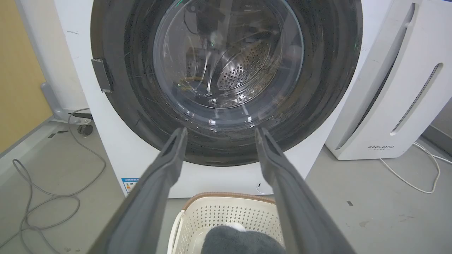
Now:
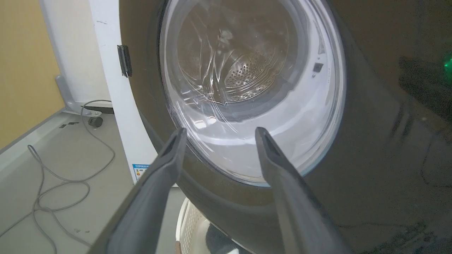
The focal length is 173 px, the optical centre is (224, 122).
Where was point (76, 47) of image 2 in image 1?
[60, 53]
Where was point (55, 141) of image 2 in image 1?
[43, 152]
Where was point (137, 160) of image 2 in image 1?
[126, 174]
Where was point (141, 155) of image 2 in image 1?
[130, 168]
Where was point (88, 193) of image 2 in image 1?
[78, 208]
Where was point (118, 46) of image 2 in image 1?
[93, 60]
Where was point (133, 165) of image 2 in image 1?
[122, 179]
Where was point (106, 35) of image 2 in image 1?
[79, 46]
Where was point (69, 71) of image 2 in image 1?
[55, 78]
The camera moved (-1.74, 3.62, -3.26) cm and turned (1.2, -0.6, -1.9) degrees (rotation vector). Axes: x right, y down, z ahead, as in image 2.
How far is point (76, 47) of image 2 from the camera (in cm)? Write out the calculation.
Same point in image 1: (60, 53)
Lens distortion: too large to triangulate
Depth ~ 81.7 cm
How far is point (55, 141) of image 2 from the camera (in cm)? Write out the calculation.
Same point in image 1: (43, 152)
Lens distortion: too large to triangulate
Depth ~ 79.9 cm
